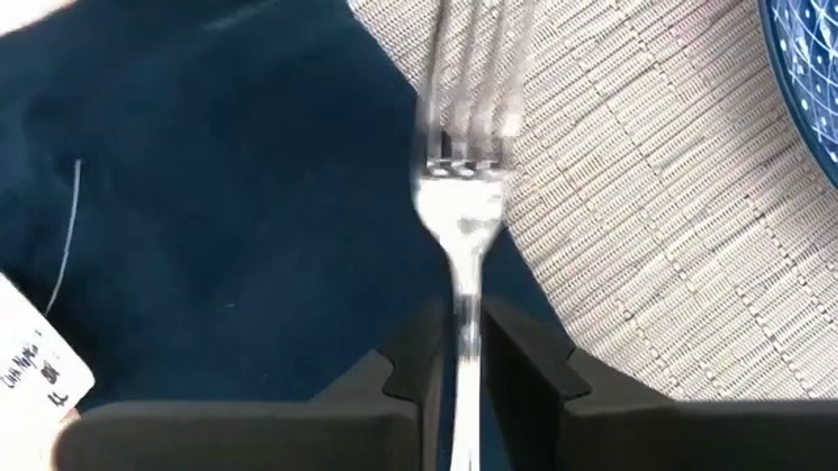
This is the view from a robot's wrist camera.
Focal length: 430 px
<question>If crop_x is updated from the white paper tag at (47, 381)'s center x to the silver fork at (461, 170)'s center x, does the crop move toward the right or left?</question>
<answer>Right.</answer>
<question>To make space for a caption beside the silver fork at (461, 170), away from the white paper tag at (47, 381), should the image be padded on the right or left edge?</question>
<answer>Right.</answer>
